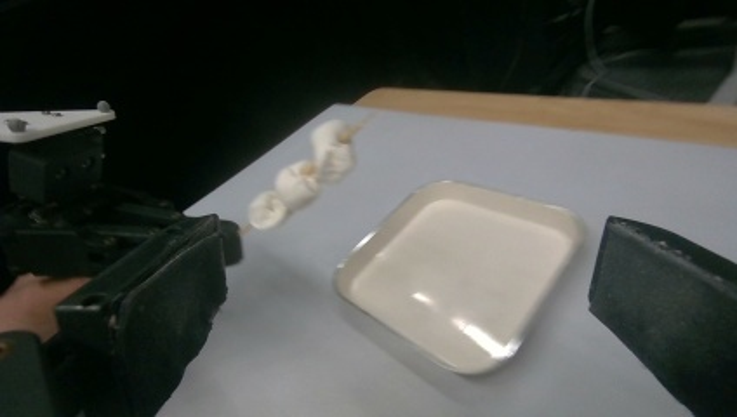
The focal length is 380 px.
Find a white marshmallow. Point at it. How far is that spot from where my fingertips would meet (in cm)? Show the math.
Where the fingertips would meet: at (397, 230), depth ~ 11.2 cm
White marshmallow: at (266, 211), depth ~ 20.0 cm
Forward = object depth - fingertip depth = 20.0 - 11.2 = 8.8 cm
Right of the fingertips ~ -6.2 cm
Down from the fingertips ~ -0.5 cm
Distance = sqrt(forward**2 + right**2 + down**2) = sqrt(8.8**2 + (-6.2)**2 + (-0.5)**2) = 10.8 cm
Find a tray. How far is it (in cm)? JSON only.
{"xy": [451, 273], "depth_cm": 29.0}
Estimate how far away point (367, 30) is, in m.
1.355
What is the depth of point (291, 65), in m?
1.199
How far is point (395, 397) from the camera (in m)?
0.234
